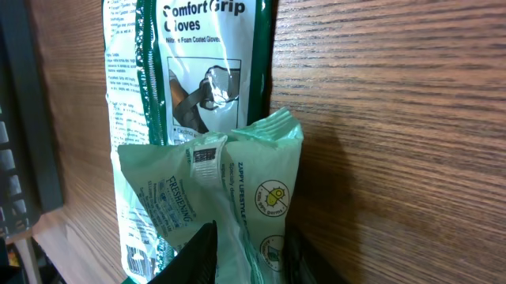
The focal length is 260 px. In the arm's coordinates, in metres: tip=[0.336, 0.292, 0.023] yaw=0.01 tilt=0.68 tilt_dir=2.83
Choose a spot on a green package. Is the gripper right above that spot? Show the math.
Green package: at (220, 177)
Where the gripper would land: (249, 235)
Gap right in the image ≈ -0.007 m
Gap up in the image ≈ 0.023 m
Image right, in the arm's axes = (cos(yaw), sin(yaw)) = (cos(0.01), sin(0.01)) = (1.000, 0.010)
Image up, in the arm's axes = (-sin(yaw), cos(yaw)) = (-0.010, 1.000)
Move = gap right × image right + gap up × image up = -0.007 × (1.000, 0.010) + 0.023 × (-0.010, 1.000) = (-0.007, 0.023) m
Target = tip + move = (0.336, 0.292) + (-0.007, 0.023) = (0.329, 0.315) m
Distance to move = √((-0.007)² + 0.023²) = 0.024 m
Lined up (within 0.02 m)? 0.024 ≥ 0.02, so no
